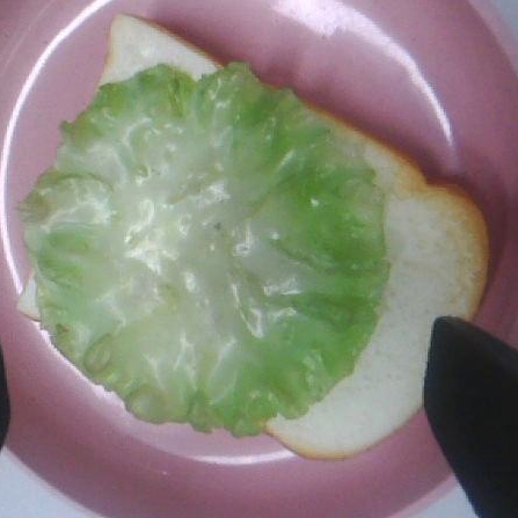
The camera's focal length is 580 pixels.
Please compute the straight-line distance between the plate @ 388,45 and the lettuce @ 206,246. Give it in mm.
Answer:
79mm
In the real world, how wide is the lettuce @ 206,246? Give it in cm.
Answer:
11.2cm
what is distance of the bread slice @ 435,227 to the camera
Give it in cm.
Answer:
15.8cm
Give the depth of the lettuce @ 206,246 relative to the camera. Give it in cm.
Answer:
17.2cm
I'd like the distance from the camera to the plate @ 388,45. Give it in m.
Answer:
0.170m
